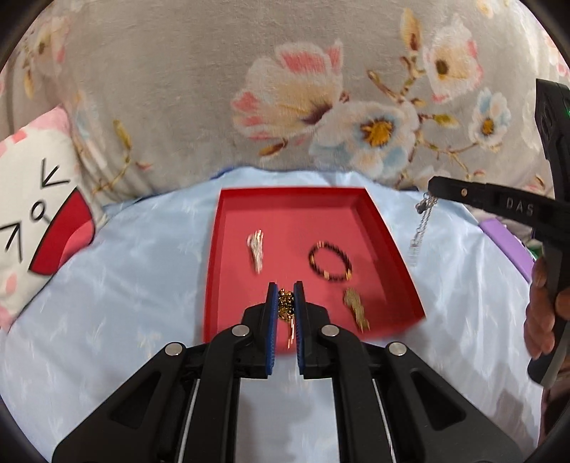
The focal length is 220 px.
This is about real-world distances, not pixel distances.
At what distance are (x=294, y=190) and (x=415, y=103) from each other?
28.5cm

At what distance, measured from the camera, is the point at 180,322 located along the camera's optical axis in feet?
0.756

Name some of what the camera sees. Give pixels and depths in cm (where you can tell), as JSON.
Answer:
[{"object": "red tray", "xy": [214, 256], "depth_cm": 25.7}, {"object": "grey flowered blanket", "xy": [285, 89], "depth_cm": 29.0}, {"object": "dark bead bracelet", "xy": [330, 261]}, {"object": "necklace", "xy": [422, 224]}, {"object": "small gold chain", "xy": [285, 306]}, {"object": "gold watch-like band", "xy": [356, 310]}]

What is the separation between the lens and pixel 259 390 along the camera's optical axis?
0.180 metres

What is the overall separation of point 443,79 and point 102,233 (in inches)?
27.44

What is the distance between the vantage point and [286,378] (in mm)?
193

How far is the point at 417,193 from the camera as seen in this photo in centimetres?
44.3

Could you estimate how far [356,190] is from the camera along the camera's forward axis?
0.359m

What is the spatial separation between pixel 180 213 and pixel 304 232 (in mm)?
225

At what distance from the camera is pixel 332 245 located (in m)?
0.324

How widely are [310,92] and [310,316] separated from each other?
0.330 metres

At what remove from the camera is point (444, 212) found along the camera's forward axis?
1.300 ft

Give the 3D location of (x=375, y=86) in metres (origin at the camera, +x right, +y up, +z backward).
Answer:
(0.150, 0.241, -0.283)

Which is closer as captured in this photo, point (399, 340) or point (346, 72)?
point (399, 340)

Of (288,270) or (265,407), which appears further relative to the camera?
(288,270)

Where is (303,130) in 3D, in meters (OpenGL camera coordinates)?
(0.032, 0.176, -0.352)

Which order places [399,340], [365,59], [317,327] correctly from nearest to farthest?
[317,327] < [399,340] < [365,59]

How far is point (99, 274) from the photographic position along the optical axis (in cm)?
24.7
